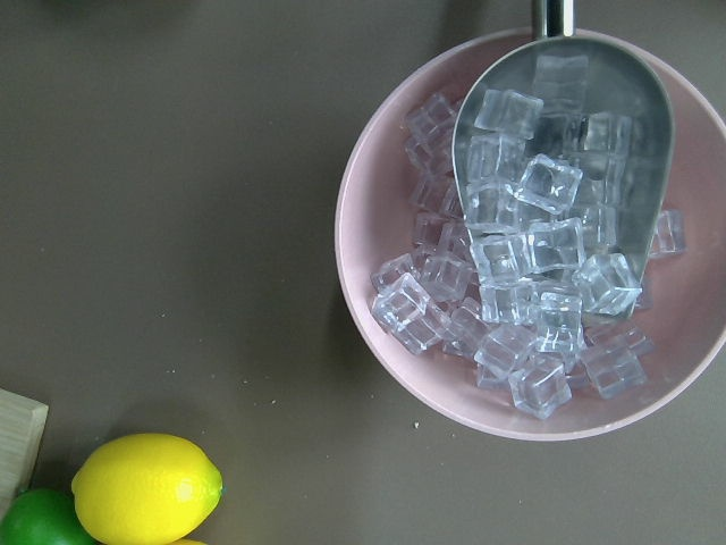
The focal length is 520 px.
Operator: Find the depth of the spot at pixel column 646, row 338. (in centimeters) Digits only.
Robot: 28.1
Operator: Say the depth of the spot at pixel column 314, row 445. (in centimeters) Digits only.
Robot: 36.1
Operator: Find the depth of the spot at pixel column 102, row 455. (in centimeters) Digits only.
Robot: 31.9
